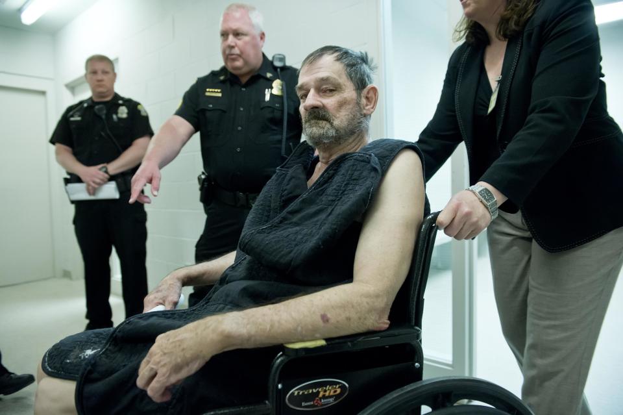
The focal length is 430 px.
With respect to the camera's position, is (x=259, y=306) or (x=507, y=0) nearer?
(x=259, y=306)

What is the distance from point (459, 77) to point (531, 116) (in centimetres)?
36

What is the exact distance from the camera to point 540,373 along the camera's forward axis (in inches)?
43.7

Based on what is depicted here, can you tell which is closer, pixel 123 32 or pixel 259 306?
pixel 259 306

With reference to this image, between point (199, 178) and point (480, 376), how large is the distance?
1.70m

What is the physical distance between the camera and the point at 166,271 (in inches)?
137

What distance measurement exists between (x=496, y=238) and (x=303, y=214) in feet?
2.17

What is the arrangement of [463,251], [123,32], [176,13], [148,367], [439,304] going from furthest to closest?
[123,32] → [176,13] → [439,304] → [463,251] → [148,367]

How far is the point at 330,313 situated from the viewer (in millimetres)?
812

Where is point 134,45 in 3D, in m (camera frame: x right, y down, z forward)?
(-1.51, -1.38, 3.64)

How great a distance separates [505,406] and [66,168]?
2943mm

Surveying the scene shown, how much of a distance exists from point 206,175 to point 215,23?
1.23 m

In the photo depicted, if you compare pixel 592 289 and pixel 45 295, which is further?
pixel 45 295

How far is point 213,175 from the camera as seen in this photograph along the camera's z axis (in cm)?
216

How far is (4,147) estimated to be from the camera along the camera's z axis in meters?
4.80

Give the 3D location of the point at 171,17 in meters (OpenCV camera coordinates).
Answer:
(-1.05, -1.43, 3.21)

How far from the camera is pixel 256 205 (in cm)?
121

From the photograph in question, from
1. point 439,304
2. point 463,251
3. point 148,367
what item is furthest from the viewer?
point 439,304

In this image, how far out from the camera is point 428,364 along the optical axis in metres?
2.08

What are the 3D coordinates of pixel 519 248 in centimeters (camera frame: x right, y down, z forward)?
(60, 12, 123)

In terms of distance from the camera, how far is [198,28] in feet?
9.82

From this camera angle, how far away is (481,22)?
115 cm

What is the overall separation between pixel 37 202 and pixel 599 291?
5613mm
